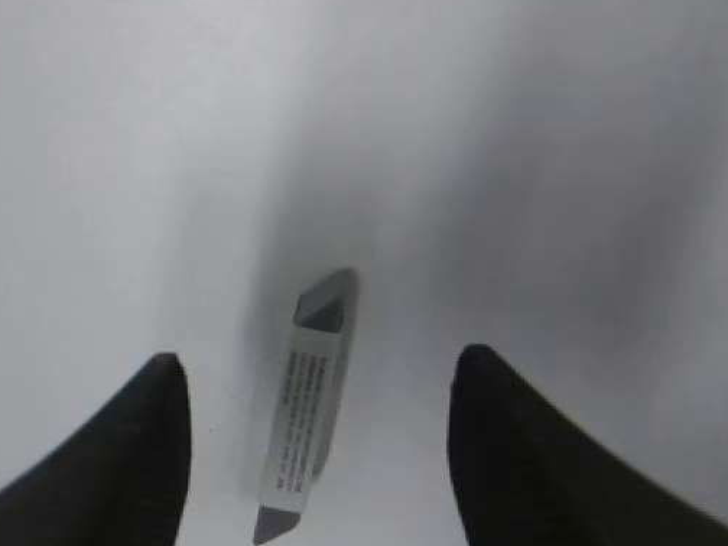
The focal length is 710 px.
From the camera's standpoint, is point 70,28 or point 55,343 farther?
point 55,343

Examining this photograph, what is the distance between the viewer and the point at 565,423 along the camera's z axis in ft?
0.315

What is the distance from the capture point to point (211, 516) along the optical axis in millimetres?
175

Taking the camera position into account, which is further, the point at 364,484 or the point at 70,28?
the point at 364,484

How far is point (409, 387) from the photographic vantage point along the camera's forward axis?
0.525 feet

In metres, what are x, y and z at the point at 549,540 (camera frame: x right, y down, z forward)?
(0.020, 0.029, 0.079)

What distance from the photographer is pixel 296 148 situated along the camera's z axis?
0.454 feet

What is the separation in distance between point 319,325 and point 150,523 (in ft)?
0.171

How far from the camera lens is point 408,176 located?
14.1 cm

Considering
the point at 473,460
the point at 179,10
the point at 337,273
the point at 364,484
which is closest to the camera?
the point at 473,460

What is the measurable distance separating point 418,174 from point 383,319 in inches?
1.30

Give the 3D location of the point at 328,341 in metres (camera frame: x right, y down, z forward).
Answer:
(-0.007, 0.013, 0.139)

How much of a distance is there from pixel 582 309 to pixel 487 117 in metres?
0.046

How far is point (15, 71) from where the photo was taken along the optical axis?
13.3 centimetres

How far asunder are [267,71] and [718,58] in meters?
0.082

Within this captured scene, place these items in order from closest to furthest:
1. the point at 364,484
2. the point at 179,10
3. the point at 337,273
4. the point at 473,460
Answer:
the point at 473,460 < the point at 179,10 < the point at 337,273 < the point at 364,484

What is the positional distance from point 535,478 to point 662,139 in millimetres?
82

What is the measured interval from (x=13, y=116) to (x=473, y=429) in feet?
0.344

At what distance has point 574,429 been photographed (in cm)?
9.4

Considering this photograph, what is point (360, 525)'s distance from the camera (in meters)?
0.176

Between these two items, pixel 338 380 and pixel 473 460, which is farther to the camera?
pixel 338 380

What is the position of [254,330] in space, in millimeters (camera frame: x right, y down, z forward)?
(-24, 13, 155)

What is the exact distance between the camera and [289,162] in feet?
0.458
